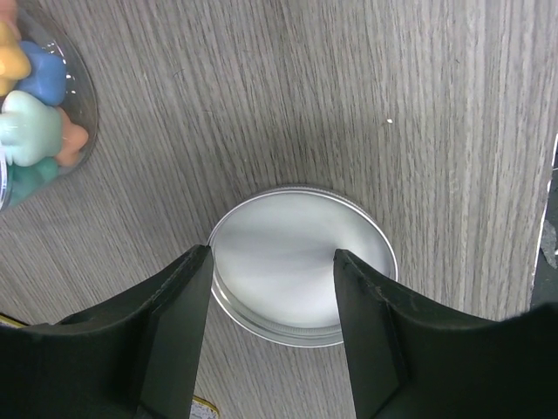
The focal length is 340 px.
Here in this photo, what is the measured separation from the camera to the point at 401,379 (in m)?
0.071

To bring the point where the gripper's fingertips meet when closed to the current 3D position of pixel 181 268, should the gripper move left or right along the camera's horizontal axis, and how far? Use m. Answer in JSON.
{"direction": "left", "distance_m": 0.029}

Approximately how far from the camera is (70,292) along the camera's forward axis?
0.193m

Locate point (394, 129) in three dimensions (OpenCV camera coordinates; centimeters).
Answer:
(4.3, -3.1, 12.8)

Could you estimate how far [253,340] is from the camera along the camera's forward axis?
190 millimetres

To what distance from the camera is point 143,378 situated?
0.238 feet

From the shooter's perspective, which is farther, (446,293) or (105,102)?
(446,293)

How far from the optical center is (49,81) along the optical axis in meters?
0.117

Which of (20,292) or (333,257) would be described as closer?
(333,257)

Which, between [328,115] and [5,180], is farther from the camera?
[328,115]

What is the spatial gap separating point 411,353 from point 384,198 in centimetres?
8.3

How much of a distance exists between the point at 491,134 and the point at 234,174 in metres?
0.100

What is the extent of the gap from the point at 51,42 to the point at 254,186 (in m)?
0.093

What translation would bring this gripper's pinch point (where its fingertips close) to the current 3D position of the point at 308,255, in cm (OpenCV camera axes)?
(1.6, 0.2, 0.6)

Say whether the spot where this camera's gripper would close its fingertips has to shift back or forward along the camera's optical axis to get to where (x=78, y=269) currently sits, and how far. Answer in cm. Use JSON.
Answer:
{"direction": "forward", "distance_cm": 3.4}

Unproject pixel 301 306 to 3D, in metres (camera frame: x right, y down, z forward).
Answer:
(0.011, 0.047, 0.170)

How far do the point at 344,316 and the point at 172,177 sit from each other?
0.302 feet

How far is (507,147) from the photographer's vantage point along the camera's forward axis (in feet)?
0.411

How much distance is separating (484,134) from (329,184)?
6.0cm

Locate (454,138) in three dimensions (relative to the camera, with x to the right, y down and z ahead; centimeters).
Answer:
(6.5, -2.7, 12.6)

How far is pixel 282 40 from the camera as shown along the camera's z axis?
11.9 centimetres

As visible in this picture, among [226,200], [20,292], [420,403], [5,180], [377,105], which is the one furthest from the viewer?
[20,292]

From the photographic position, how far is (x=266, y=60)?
12.3 cm

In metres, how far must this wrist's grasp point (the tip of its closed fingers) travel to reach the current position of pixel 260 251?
0.009

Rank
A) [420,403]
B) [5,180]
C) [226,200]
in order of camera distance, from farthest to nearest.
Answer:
[226,200], [5,180], [420,403]

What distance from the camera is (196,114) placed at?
0.136m

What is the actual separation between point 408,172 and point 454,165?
0.056ft
